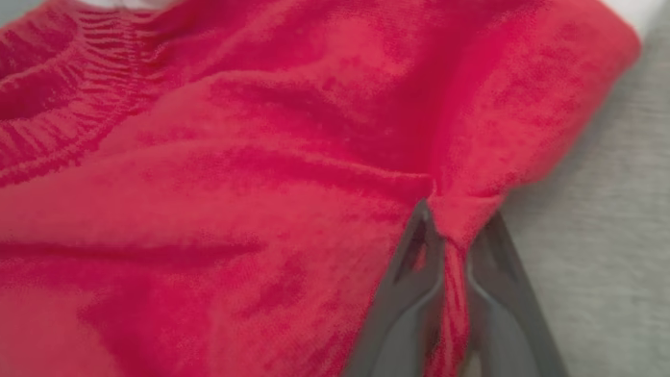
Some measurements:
From where the picture was taken, the point at (x=606, y=226) is about eight centimetres away.
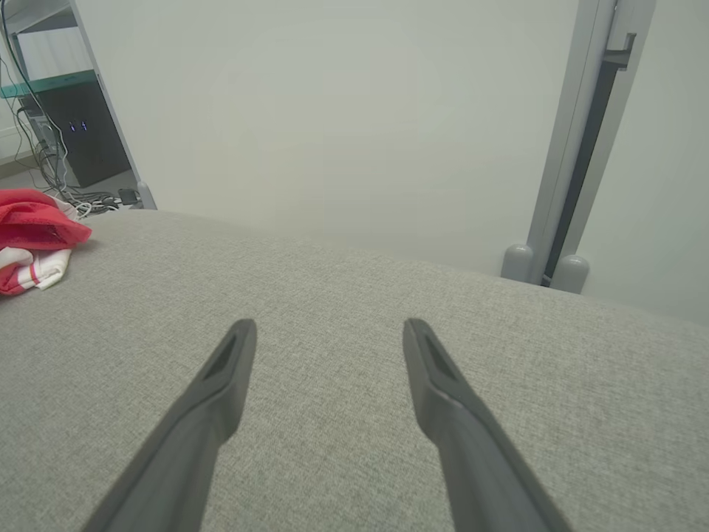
From where the picture was taken, the grey post at (x=559, y=148) is about forty-nine centimetres away.
